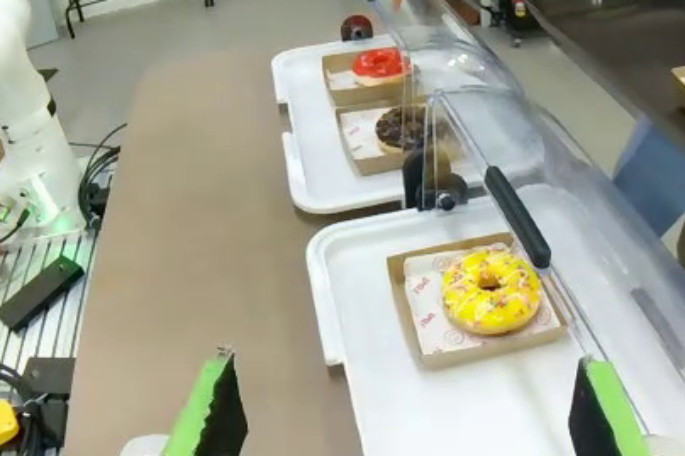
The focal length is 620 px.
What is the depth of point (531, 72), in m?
2.861
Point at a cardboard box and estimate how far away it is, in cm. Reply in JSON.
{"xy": [458, 346], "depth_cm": 54.0}
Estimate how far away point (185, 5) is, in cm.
388.4
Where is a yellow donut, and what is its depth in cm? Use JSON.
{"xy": [492, 292], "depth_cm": 55.2}
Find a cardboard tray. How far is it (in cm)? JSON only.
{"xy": [497, 346], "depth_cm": 52.6}
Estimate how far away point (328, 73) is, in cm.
96.7
